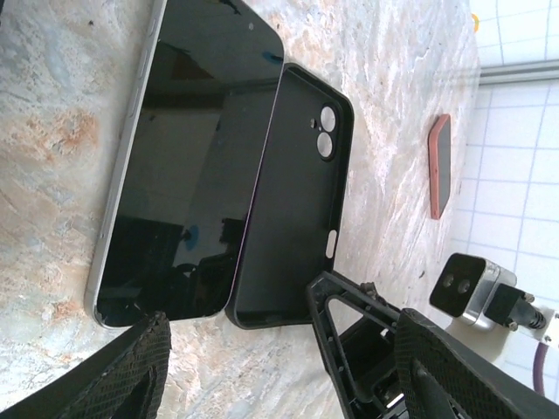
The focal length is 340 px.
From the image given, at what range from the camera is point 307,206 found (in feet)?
0.724

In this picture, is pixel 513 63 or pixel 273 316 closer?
pixel 273 316

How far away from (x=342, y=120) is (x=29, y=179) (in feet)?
0.626

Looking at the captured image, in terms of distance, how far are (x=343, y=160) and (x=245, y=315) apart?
0.127 meters

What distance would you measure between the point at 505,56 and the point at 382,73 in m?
0.563

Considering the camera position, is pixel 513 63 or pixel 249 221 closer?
pixel 249 221

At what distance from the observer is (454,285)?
21.8 centimetres

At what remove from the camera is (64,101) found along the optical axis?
11.1 cm

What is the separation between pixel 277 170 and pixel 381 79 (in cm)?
17.4

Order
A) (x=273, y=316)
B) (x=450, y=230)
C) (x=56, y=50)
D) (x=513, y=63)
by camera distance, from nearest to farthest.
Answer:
(x=56, y=50) → (x=273, y=316) → (x=450, y=230) → (x=513, y=63)

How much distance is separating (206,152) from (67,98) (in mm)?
55

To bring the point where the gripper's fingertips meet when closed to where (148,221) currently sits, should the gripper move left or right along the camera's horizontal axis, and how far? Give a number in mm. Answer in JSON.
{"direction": "left", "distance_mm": 52}

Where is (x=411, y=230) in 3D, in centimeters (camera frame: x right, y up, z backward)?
(17.5, -2.6, -44.8)

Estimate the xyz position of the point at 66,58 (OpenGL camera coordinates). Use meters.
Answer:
(-0.069, 0.049, -0.110)

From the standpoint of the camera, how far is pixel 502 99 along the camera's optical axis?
2.407ft

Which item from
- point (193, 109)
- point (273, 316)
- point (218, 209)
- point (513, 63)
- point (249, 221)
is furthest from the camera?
point (513, 63)

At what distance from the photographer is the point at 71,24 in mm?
109

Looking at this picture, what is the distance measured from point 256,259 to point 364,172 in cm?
15.6

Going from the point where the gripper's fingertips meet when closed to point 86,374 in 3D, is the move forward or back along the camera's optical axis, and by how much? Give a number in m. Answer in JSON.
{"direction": "back", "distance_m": 0.034}

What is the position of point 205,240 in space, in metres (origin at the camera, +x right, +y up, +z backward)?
(-0.034, -0.013, -0.158)

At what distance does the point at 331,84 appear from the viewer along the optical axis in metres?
0.241

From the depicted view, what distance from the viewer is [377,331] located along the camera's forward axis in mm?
203

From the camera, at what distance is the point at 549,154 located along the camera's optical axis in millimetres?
668

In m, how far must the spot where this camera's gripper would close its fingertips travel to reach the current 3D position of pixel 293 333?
0.161

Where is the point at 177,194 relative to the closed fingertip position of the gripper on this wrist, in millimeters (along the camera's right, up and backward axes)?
(-43, 40, -46)

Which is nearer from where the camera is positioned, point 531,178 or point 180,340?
point 180,340

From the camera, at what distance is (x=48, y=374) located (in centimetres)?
11.8
